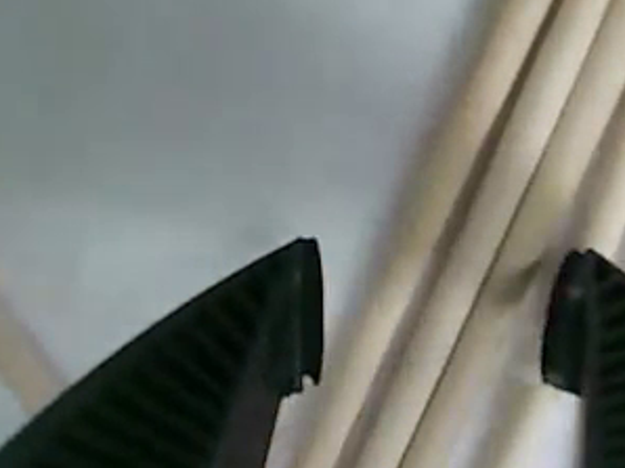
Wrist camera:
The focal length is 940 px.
If you measured from the camera, how much farther would the surface at (17, 389) be than the surface at (571, 17) in cm? Digits only. 3.3
The surface at (240, 296) or the surface at (514, 429): which one is farther away from the camera? surface at (514, 429)
Report the depth value at the surface at (519, 219). (in cm) Digits only. 12.4
How far does the camera sit from the surface at (170, 292) in cm? Digits only. 13.4
Compute the depth of the surface at (498, 246) in camera coordinates. (in cm) Digits only. 12.6
I'm wondering how far the surface at (514, 429) is from the surface at (498, 246). (in cm) Digits only. 3.0
